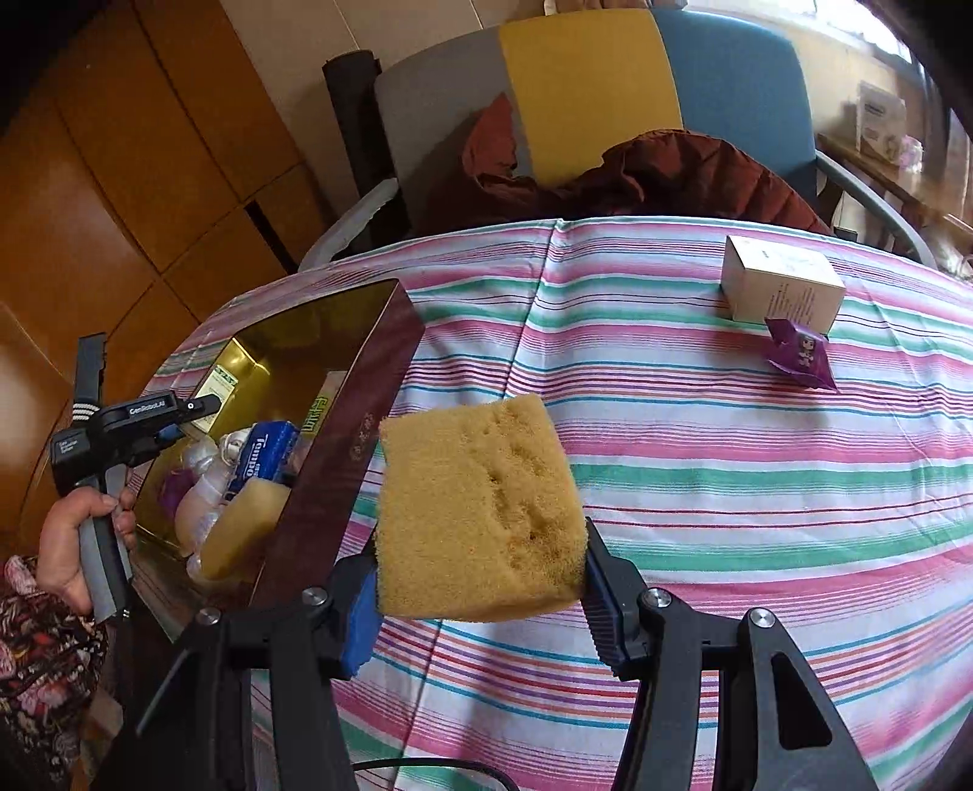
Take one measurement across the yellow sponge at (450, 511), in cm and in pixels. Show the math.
True span ≈ 6.0 cm
Edges: (377, 517), (581, 503)
Span in the image = √((581 − 377)² + (517 − 503)²) = 204 px
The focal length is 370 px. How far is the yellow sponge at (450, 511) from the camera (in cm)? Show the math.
Depth = focal length × true span ÷ span in the image = 370 × 6.0 ÷ 204 = 10.9 cm
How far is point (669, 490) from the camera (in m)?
0.176
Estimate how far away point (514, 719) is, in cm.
13.3
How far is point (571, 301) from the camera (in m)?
0.290
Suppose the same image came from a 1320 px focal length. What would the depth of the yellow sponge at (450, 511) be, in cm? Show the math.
Depth = focal length × true span ÷ span in the image = 1320 × 6.0 ÷ 204 = 38.8 cm
